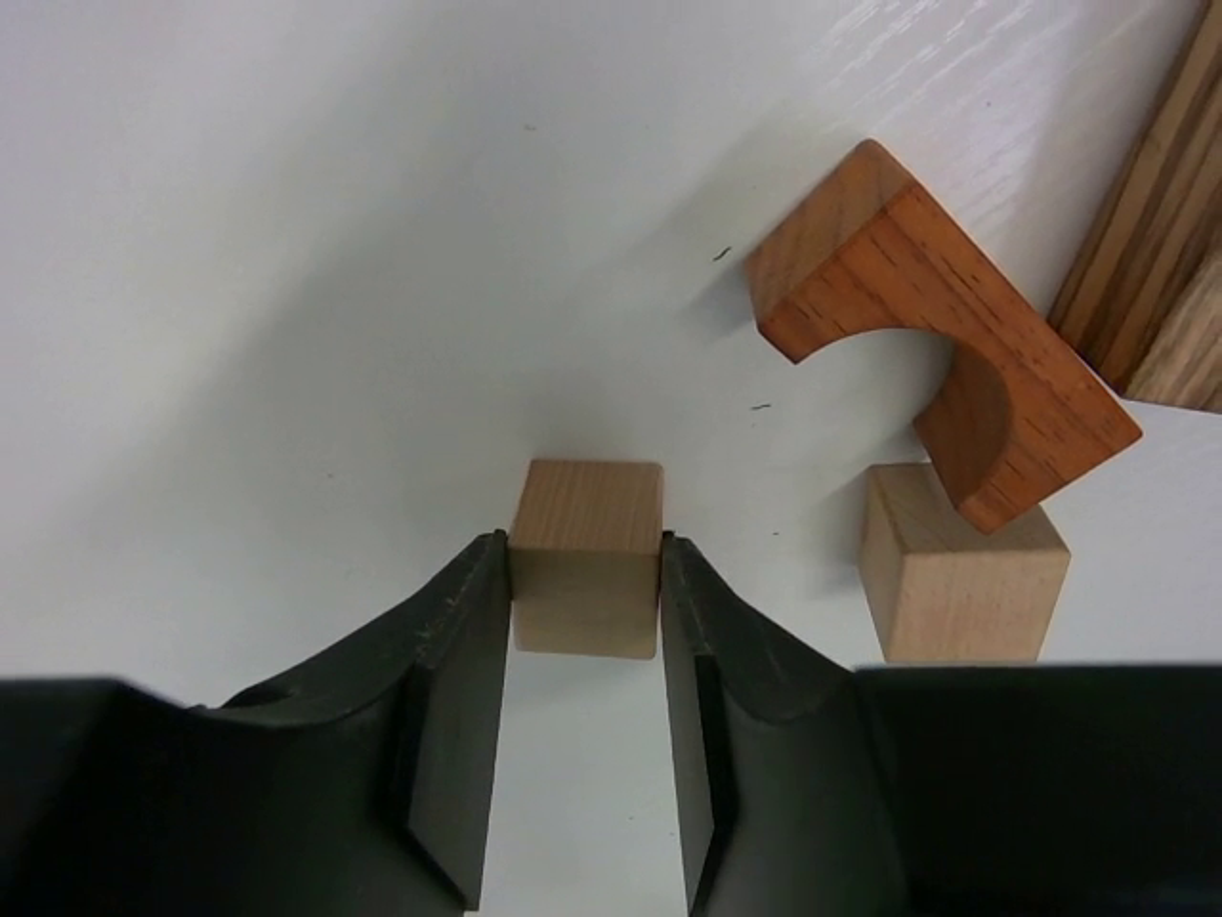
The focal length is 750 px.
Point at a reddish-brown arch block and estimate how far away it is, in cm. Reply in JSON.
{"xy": [867, 256], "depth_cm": 10.5}
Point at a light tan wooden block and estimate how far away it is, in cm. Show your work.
Position in the image: (587, 524)
Endpoints: (582, 655), (588, 464)
Size in the image = sqrt((588 - 582)^2 + (655 - 464)^2) = 191 px
Physical size ≈ 4.0 cm
Distance from the camera = focal length * physical size / size in the image = 750 * 4.0 / 191 = 15.7 cm
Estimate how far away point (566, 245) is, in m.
0.14
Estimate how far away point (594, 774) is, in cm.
22.9
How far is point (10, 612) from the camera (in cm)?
20.4
